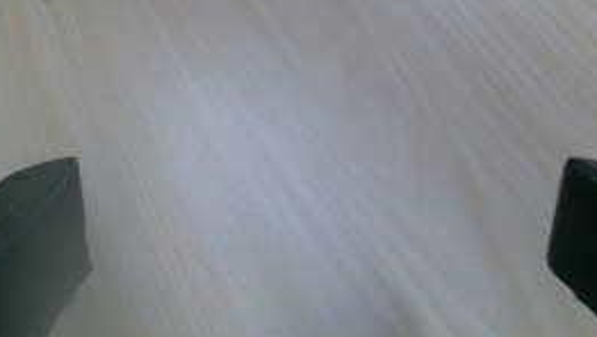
(1) I want to know how far the surface at (475, 67) is from the surface at (381, 19).
Solution: 42mm
(2) Tell me the distance between the camera and the surface at (169, 219).
Solution: 163mm
(3) which one is more distant the surface at (235, 256) or the surface at (475, 67)
Solution: The surface at (475, 67)
(4) How much distance separates the camera from the surface at (151, 1)?
Solution: 201mm
(5) What's the as-the-crow-flies distance from the surface at (169, 219) to the surface at (167, 110)?
Solution: 42mm
(6) Next: the surface at (381, 19) or the surface at (240, 183), which is closer to the camera?
Solution: The surface at (240, 183)
(7) Does the surface at (167, 110) sit beyond the 300mm mark from the camera? (Y/N)
Solution: N
